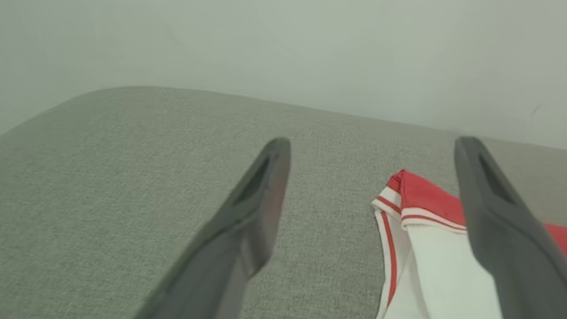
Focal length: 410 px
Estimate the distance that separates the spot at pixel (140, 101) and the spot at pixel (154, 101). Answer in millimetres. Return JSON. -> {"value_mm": 15}
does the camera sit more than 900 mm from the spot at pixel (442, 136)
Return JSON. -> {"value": false}
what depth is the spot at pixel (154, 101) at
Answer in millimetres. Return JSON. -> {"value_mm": 489}
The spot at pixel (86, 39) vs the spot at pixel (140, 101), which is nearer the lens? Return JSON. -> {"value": "spot at pixel (140, 101)"}
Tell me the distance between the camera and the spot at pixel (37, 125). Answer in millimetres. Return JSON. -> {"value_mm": 441}
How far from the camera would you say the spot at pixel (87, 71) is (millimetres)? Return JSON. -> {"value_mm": 712}
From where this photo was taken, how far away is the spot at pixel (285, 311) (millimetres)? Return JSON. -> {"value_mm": 237}
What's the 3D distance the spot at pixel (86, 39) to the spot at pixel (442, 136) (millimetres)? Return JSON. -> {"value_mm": 568}
